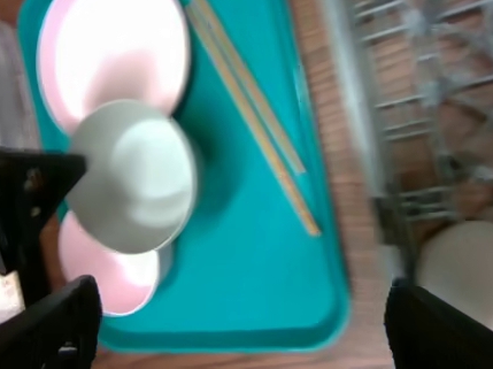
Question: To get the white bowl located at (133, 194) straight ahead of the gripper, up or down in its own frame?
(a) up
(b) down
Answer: b

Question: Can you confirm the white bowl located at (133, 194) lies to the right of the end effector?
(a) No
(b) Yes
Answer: a

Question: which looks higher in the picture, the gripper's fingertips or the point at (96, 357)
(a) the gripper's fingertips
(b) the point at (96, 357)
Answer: a

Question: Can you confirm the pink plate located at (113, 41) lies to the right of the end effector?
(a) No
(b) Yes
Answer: a

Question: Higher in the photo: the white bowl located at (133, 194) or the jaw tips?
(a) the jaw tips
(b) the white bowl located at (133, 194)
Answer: b

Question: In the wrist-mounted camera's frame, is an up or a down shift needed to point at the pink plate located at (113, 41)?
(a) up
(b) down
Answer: a

